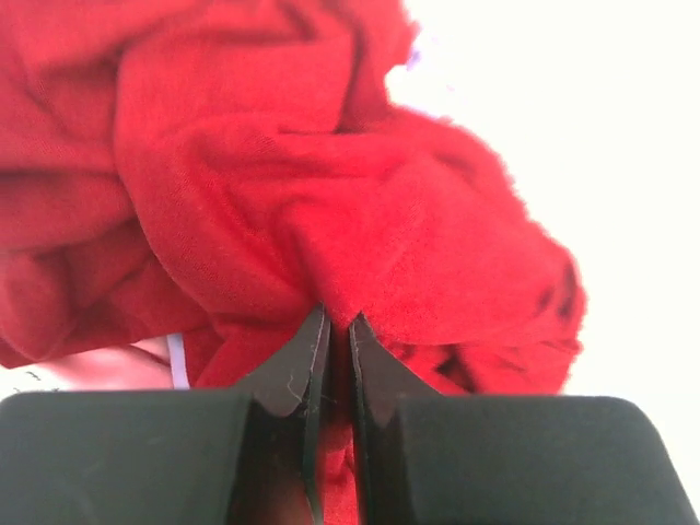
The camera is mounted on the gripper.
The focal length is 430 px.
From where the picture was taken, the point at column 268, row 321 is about 14 cm away.
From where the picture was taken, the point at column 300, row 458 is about 7 cm away.
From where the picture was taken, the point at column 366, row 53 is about 17 cm away.
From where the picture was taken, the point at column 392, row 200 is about 15 cm away.
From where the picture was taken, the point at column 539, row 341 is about 19 cm away.
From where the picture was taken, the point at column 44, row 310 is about 14 cm away.
